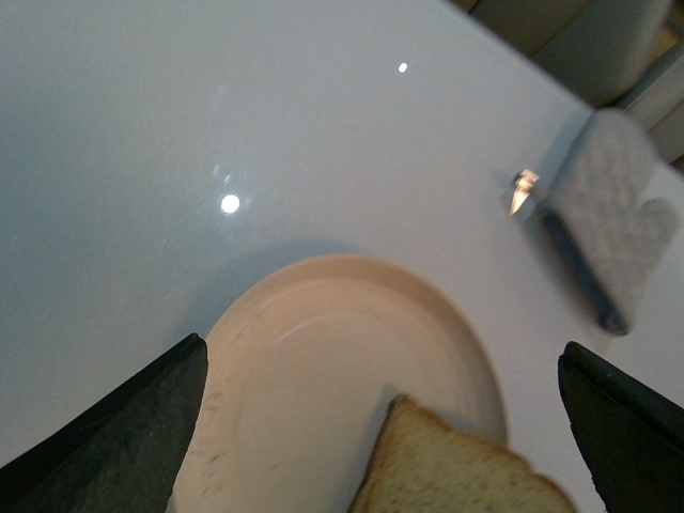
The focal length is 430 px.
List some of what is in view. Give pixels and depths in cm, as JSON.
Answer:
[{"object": "plate", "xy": [322, 364], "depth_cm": 28.8}, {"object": "bread", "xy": [449, 475], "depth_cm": 25.6}]

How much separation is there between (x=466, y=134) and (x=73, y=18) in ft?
1.15

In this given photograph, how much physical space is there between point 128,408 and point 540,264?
41.0 centimetres

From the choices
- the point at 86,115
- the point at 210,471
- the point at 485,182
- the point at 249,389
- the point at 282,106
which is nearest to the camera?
the point at 210,471

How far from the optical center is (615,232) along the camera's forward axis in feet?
1.39

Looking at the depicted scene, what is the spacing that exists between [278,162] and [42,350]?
0.20 m

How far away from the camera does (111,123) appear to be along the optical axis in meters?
0.30

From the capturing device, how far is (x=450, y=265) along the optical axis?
0.37 m

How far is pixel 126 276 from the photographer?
0.27 meters

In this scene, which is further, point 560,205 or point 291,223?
point 560,205

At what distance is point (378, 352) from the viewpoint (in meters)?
0.31

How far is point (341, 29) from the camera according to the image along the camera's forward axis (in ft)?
1.37

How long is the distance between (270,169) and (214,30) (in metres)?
0.14

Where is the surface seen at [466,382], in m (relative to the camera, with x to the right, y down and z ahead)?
(0.092, 0.088, 0.313)

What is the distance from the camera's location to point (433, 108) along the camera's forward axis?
42.9 centimetres

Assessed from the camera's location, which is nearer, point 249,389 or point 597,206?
point 249,389

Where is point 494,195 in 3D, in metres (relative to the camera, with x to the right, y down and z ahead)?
(0.150, -0.066, 0.419)

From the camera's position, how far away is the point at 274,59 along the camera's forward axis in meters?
0.37
